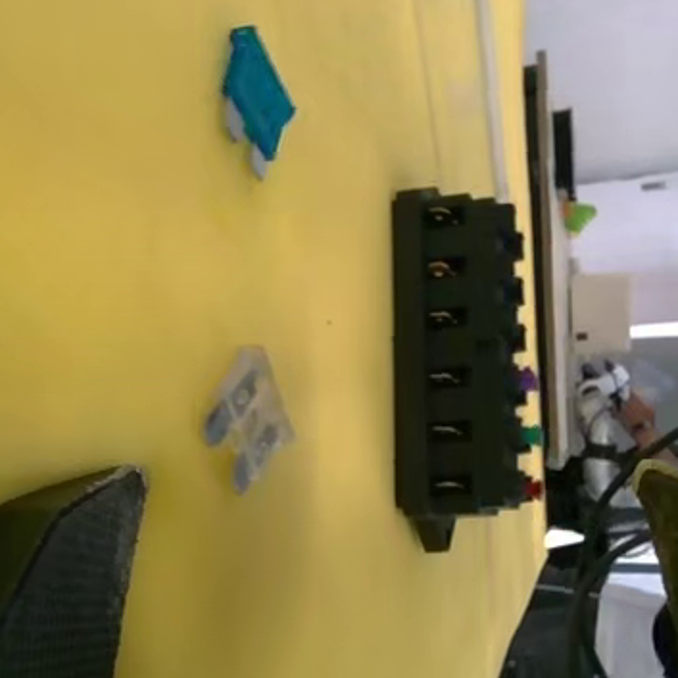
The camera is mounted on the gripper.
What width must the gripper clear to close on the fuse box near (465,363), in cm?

3.7

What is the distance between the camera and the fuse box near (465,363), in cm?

21.2

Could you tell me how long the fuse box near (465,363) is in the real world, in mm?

93

